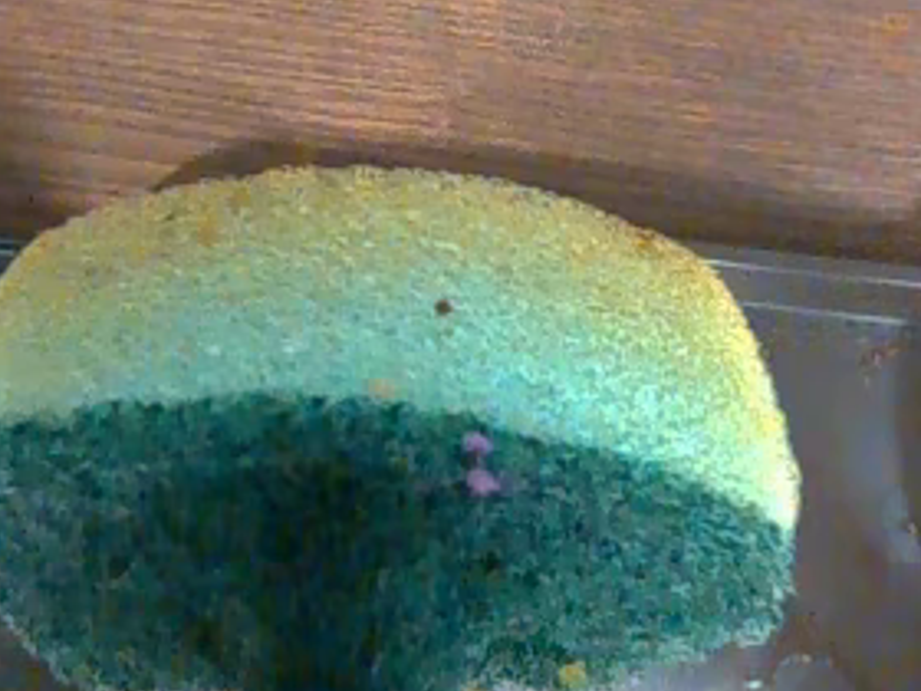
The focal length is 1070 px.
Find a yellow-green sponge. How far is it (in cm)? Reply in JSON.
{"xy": [373, 445], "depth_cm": 6.7}
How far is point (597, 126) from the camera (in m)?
0.279
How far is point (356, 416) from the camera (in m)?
0.066
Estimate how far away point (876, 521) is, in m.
0.300
